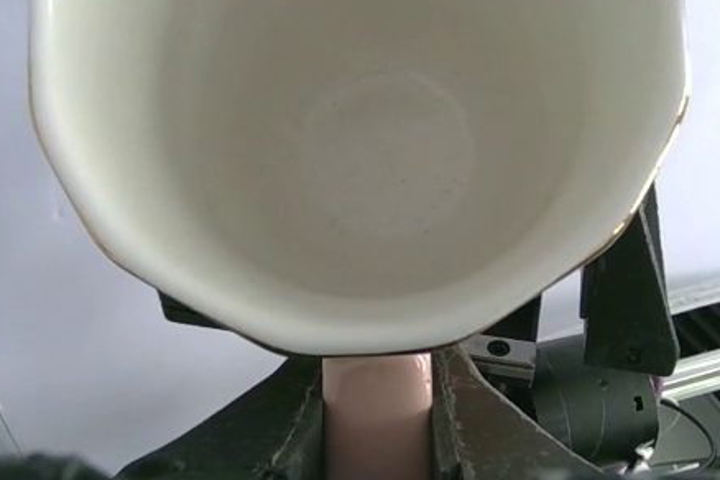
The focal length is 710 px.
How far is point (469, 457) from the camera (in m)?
0.075
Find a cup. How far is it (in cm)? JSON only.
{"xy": [362, 63], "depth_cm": 12.8}
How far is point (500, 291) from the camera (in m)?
0.086
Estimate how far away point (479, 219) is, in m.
0.120
